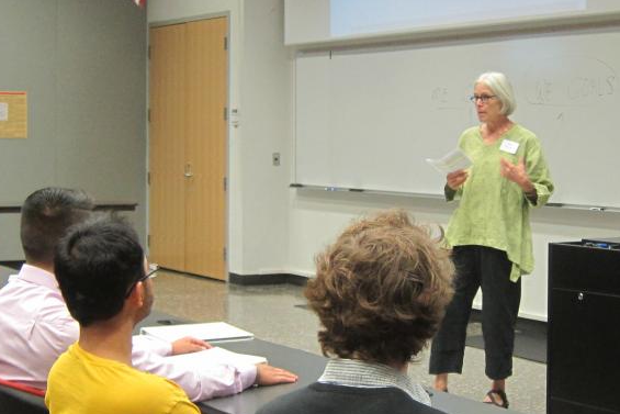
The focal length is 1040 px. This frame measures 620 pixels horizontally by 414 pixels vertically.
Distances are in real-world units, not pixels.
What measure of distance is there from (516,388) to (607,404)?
1069mm

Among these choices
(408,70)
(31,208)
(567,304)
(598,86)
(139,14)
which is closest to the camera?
(31,208)

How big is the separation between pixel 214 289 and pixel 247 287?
28 cm

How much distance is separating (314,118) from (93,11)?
298 centimetres

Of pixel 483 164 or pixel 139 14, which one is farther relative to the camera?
pixel 139 14

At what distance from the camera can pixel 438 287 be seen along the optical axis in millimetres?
1591

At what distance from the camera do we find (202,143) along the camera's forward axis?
9.45 meters

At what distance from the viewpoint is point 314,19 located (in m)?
8.20

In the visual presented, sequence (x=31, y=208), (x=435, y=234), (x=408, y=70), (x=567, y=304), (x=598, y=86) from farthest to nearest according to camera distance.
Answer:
(x=408, y=70) > (x=598, y=86) > (x=567, y=304) > (x=31, y=208) > (x=435, y=234)

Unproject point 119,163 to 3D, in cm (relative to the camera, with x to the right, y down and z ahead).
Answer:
(-188, -43, 1037)

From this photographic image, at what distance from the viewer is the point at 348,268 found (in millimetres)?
1587

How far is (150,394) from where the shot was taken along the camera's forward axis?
193 cm

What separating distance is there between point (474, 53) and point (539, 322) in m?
1.81

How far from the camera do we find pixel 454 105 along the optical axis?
7022 millimetres

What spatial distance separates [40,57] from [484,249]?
21.3ft

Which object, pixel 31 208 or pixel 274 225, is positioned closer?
pixel 31 208

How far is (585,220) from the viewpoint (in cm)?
618

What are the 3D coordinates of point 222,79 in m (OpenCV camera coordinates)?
(-0.76, -1.10, 9.06)

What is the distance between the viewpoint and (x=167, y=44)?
10.0 meters

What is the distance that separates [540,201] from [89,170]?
6514 mm

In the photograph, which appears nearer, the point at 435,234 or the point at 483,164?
the point at 435,234

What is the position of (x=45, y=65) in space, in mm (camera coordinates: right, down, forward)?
(-2514, -1348, 10009)

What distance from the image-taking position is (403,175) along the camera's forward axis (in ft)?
24.8
